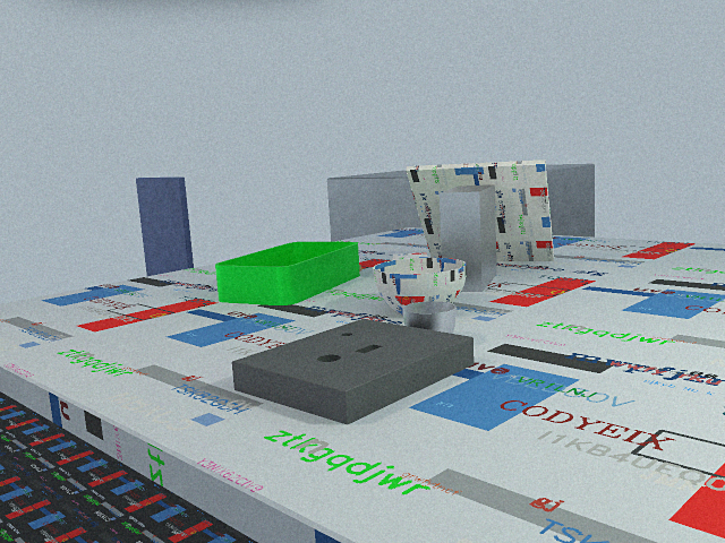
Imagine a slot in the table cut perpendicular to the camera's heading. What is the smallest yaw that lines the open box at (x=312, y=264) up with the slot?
64 deg

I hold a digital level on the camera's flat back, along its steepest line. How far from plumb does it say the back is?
10 deg

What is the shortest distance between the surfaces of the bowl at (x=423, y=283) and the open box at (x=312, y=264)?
0.108 m

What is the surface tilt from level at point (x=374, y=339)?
1 deg

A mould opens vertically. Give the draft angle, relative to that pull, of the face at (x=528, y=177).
40 deg

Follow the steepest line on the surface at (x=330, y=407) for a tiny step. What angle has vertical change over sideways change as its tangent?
90 deg

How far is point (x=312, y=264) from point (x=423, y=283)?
0.197 m

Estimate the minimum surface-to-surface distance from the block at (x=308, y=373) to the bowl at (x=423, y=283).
0.079 m

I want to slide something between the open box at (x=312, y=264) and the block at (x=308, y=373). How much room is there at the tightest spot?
0.195 m

